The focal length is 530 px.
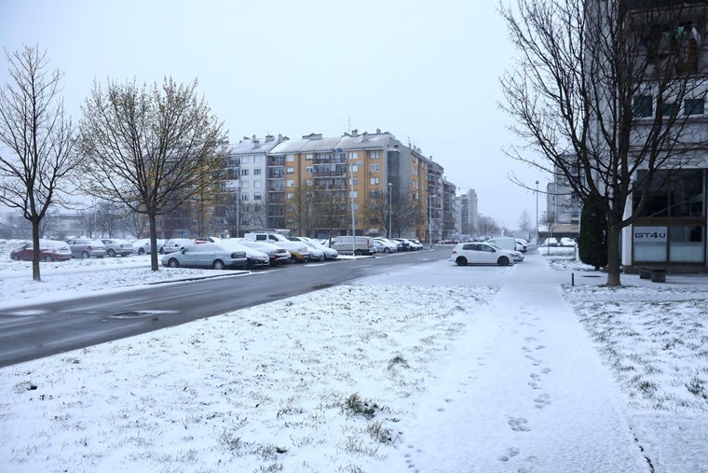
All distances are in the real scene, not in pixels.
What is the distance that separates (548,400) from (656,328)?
5015 millimetres

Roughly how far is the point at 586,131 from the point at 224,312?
12.7 m

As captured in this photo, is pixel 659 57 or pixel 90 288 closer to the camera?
pixel 659 57

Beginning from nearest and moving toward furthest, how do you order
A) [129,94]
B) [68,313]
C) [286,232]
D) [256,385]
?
[256,385] < [68,313] < [129,94] < [286,232]

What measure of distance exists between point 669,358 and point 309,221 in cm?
5889

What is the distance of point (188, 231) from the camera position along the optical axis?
76395 millimetres

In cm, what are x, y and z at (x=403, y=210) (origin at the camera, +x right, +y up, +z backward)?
(733, 383, -7800)

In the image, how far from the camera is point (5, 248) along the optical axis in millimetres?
52339

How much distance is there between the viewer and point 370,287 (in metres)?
17.0

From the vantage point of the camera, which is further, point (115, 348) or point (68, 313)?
point (68, 313)

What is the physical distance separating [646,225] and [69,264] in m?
30.5

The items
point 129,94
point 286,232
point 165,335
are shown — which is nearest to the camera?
point 165,335

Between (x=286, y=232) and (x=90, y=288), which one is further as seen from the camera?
(x=286, y=232)

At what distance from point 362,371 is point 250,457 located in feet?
8.75

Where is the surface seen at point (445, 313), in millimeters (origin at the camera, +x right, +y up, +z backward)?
(1955, -1648, -11294)

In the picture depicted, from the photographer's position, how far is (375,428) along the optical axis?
4627mm

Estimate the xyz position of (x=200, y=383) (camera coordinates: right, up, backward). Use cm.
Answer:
(-170, -163, -587)

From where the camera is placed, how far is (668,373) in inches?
254

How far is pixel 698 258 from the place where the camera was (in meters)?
23.3

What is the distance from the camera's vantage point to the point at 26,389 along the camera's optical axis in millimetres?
5747

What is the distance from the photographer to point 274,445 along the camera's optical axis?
13.9 feet

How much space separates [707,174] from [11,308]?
2576 cm

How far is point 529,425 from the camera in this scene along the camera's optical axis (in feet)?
15.8
